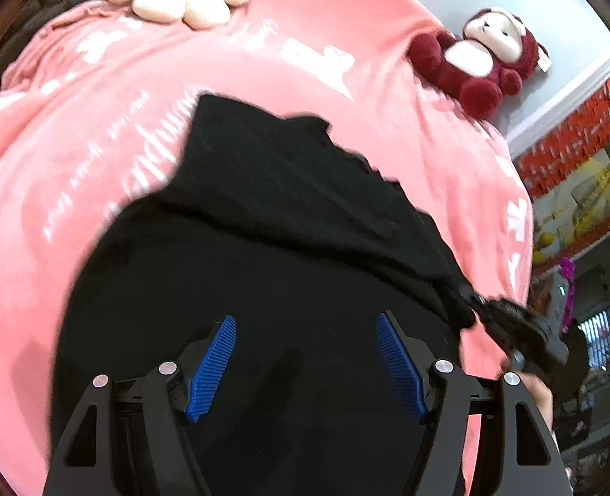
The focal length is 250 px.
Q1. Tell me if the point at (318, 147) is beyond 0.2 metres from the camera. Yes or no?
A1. yes

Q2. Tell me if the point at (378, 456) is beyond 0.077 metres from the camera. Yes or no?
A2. yes

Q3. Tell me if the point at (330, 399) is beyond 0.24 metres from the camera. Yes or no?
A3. no

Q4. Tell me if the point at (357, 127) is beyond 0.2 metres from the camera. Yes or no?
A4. yes

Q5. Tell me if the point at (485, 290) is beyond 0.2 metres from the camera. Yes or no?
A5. yes

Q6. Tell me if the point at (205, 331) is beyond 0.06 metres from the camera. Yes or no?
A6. yes

